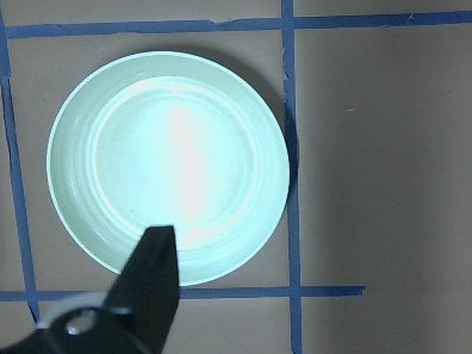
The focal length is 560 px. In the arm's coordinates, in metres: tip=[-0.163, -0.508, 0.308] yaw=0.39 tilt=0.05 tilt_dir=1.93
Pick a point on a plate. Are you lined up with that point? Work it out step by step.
Plate: at (165, 140)
Where the gripper would land: (325, 94)
Offset right in the picture ≈ -0.134 m
Offset up in the picture ≈ -0.036 m
Picture right, in the arm's axes = (cos(yaw), sin(yaw)) = (cos(0.39), sin(0.39)) = (0.925, 0.380)
Picture up, in the arm's axes = (-sin(yaw), cos(yaw)) = (-0.380, 0.925)
Move = offset right × picture right + offset up × picture up = -0.134 × (0.925, 0.380) + (-0.036) × (-0.380, 0.925) = (-0.110, -0.084) m
New position = tip + move = (-0.163, -0.508) + (-0.110, -0.084) = (-0.273, -0.592) m
Distance to move = √((-0.110)² + (-0.084)²) = 0.138 m
Lined up (within 0.02 m)? 0.138 ≥ 0.02, so no
